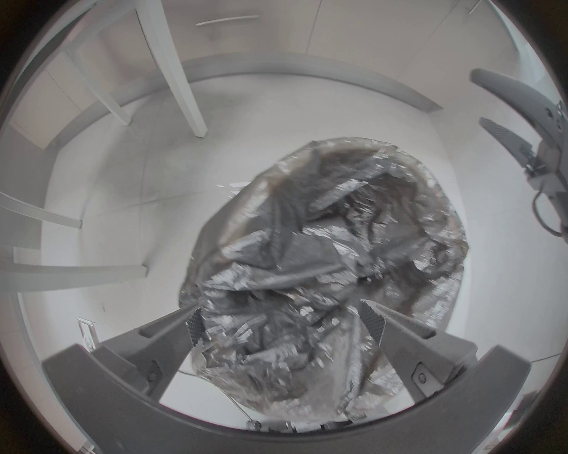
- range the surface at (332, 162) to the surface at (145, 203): 16.7 inches
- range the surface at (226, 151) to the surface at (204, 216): 6.7 inches
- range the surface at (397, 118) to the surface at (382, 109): 3.3 inches
